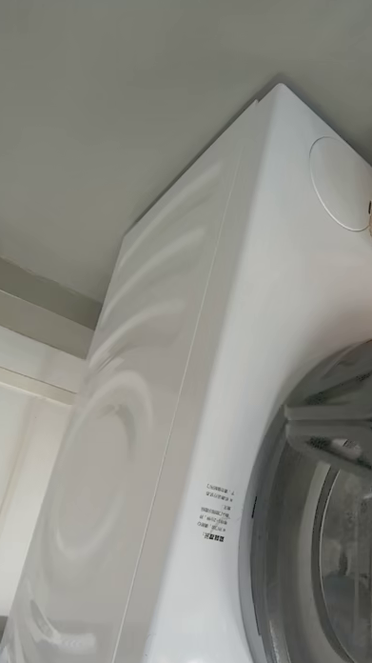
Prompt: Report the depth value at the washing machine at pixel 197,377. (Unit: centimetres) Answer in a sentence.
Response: It's roughly 45.3 cm from the lens.

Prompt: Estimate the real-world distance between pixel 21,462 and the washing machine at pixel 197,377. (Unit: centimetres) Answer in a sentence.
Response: It comes to 92.6 cm.

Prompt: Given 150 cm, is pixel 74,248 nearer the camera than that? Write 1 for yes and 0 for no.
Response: 1

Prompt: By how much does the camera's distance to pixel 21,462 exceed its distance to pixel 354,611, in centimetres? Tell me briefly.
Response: About 80.7 cm further away.

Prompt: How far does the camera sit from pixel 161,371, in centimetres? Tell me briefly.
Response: Around 53.8 cm.

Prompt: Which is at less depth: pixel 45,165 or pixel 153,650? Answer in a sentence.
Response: Pixel 153,650 is closer to the camera.

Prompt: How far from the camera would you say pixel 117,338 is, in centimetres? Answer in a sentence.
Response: I'd say 74.5 cm.

